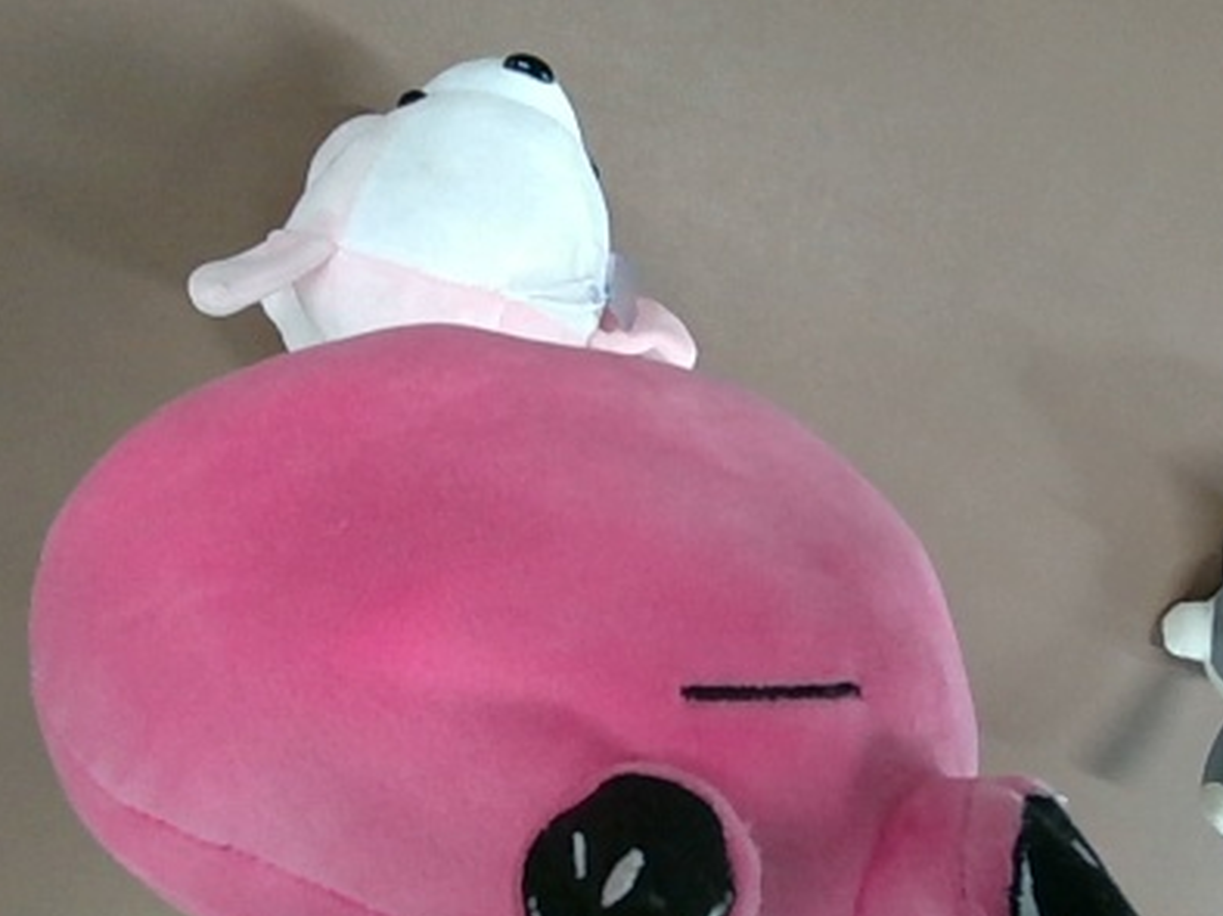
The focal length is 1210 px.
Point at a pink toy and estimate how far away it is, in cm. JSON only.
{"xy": [470, 659], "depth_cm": 18.1}
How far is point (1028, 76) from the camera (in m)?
0.612
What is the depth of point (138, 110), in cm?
45.2
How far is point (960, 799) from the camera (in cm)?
17.9
